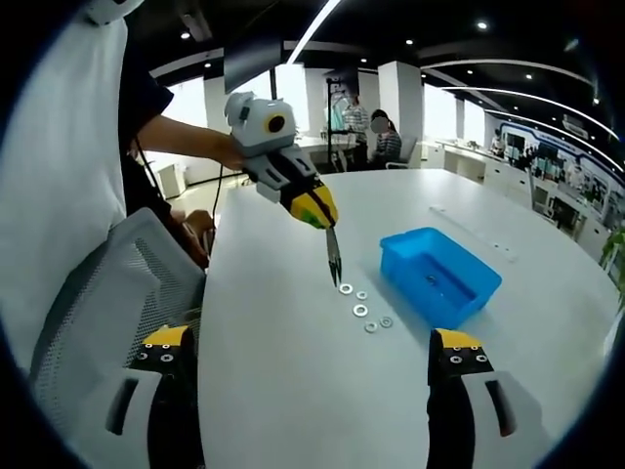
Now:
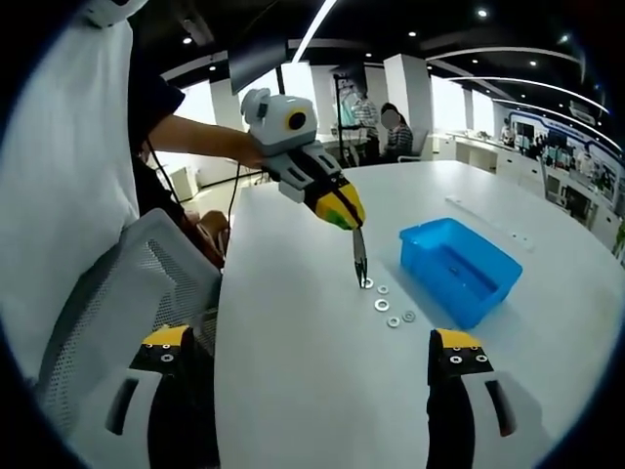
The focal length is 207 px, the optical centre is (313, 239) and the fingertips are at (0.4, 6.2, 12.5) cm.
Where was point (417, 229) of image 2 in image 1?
[398, 237]
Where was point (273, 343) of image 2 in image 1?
[254, 344]
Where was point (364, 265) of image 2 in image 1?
[338, 265]
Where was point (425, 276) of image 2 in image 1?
[404, 283]
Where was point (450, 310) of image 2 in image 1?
[428, 317]
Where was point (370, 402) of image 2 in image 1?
[348, 403]
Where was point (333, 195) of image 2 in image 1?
[307, 196]
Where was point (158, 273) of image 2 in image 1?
[144, 272]
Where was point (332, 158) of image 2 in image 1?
[309, 161]
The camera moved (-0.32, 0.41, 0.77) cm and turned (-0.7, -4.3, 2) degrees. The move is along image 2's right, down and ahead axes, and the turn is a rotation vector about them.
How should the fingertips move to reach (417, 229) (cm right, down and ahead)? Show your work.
In image 1: (398, 237)
Lens distortion: small
Corrected for the turn = (398, 237) rotated by (0.7, 4.3, -2) degrees = (417, 231)
Parallax in y = 231 - 229 = 2 px, too small to triangulate
Estimated depth ~ 28.0 cm
Right of the camera ~ 15.5 cm
Down from the camera ~ -1.5 cm
Offset = (right, down, depth) - fingertips = (15.5, -1.5, 28.0) - (0.4, 6.2, 12.5) = (15.1, -7.7, 15.5) cm
If I closed now, would that point be between the fingertips? no
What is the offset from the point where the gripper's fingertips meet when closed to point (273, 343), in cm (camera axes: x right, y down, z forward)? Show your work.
In image 1: (254, 344)
Lens distortion: too large to triangulate
Estimated depth ~ 20.6 cm
Right of the camera ~ -4.4 cm
Down from the camera ~ 11.6 cm
Offset = (right, down, depth) - fingertips = (-4.4, 11.6, 20.6) - (0.4, 6.2, 12.5) = (-4.8, 5.4, 8.1) cm
If I closed now, would that point be between the fingertips? no
